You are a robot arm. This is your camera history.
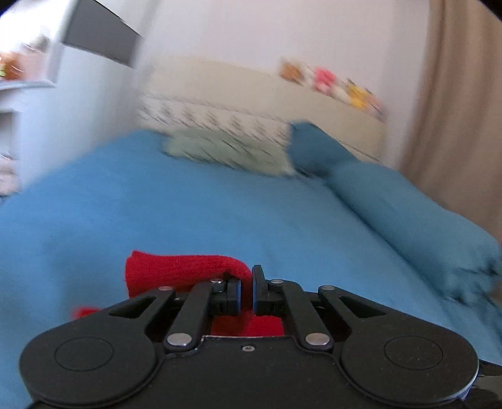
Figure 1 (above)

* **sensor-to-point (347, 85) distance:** 1.50 metres.
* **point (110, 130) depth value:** 1.31 metres.
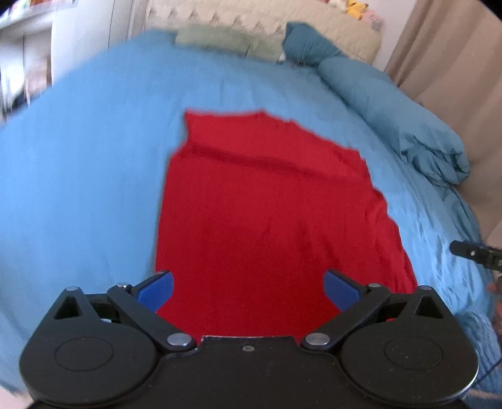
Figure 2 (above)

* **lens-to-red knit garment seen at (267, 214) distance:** 0.34 metres.
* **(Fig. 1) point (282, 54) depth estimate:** 1.41 metres.
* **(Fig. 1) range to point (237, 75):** 1.39 metres.
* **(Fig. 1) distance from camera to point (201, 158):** 1.11 metres.
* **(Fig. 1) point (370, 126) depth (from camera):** 1.60 metres.
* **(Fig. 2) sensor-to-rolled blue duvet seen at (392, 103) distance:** 0.73 metres.
